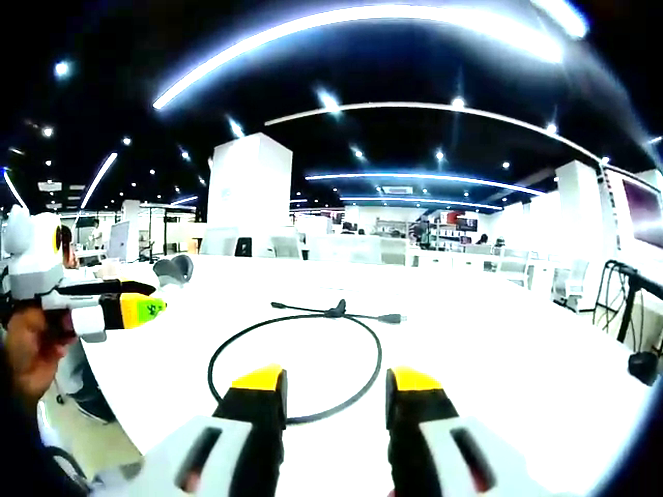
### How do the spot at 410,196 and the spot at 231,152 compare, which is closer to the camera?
the spot at 231,152

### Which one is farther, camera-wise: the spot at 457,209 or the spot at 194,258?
the spot at 457,209

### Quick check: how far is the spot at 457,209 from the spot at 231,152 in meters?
5.54 m

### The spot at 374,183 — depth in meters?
5.02 m

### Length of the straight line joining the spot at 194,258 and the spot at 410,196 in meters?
5.09 m

